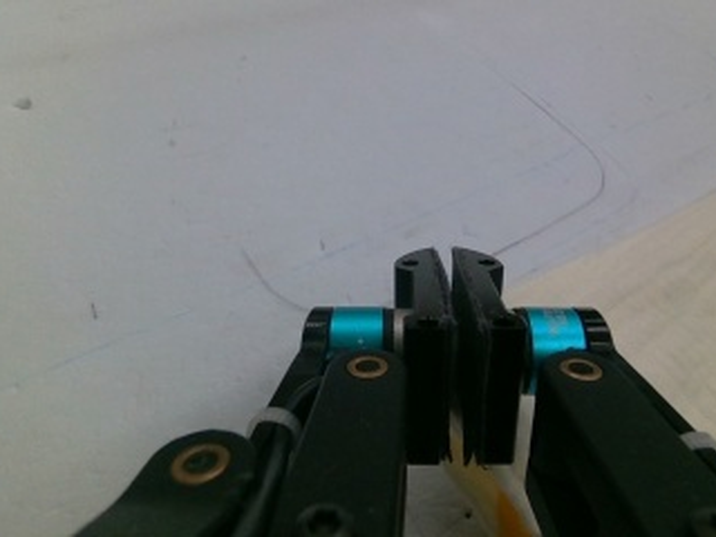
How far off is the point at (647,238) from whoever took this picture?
16.7cm
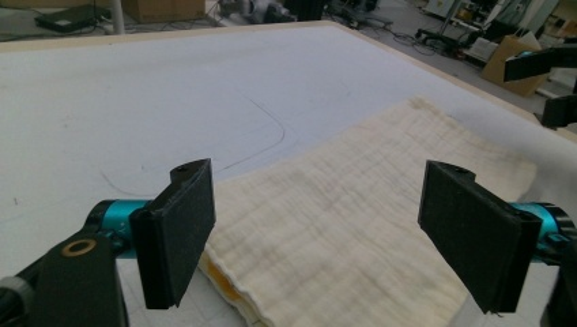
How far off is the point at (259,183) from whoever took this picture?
20.8cm
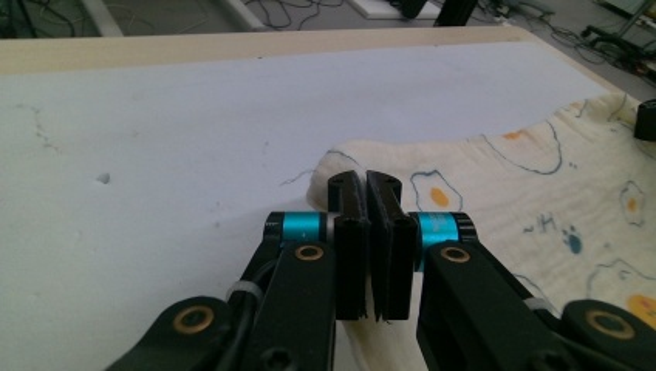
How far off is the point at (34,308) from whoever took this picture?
12.0cm
